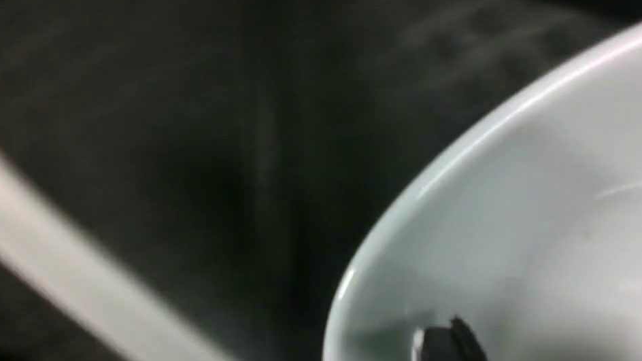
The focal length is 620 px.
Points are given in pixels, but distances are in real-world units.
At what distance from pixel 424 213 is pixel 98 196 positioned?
0.078m

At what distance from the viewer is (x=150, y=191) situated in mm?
148

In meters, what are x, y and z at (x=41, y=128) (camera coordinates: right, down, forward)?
(-0.067, -0.012, 0.152)

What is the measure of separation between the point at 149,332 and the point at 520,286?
3.56 inches

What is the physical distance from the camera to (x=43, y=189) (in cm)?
15.3

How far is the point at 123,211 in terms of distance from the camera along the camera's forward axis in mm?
150

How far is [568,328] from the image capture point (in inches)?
5.63

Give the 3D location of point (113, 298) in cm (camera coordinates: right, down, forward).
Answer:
(-5.1, 2.9, 15.2)

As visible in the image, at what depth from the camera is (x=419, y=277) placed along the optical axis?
0.141m

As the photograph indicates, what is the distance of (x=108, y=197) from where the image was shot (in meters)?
0.150

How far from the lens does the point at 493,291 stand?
144 mm

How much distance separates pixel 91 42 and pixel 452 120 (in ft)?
0.281

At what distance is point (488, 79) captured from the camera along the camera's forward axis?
0.439 ft

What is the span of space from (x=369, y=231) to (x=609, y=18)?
6.7cm

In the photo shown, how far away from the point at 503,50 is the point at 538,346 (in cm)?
6.9

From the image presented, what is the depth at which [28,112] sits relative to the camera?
0.500ft

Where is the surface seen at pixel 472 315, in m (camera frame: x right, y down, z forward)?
(0.036, 0.032, 0.144)
